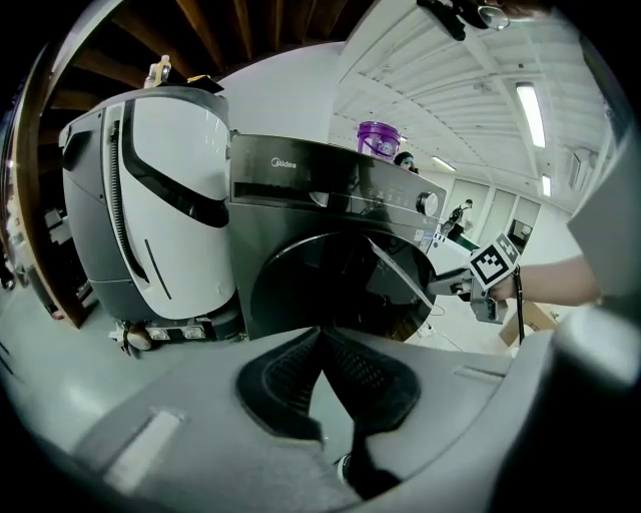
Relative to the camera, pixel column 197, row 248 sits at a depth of 42.6 cm.
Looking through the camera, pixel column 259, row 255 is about 33.6 cm away.
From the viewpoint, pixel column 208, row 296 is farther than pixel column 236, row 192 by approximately 25.0 cm.
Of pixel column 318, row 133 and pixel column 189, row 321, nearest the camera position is pixel column 189, row 321.
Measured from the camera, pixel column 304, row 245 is 30.3 cm away.
